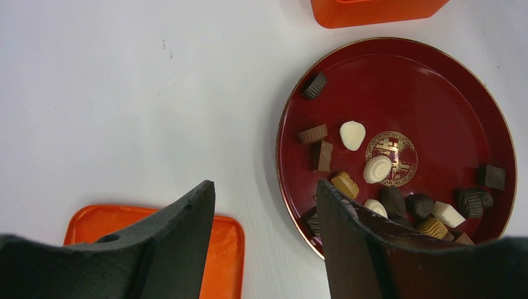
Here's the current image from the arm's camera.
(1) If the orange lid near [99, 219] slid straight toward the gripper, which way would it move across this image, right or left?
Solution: Right
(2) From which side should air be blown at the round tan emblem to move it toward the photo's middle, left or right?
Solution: Right
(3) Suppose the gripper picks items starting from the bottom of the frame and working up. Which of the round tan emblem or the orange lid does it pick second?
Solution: The round tan emblem
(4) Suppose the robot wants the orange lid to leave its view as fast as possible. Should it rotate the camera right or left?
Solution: Right
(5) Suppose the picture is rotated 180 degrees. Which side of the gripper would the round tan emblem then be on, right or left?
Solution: Left
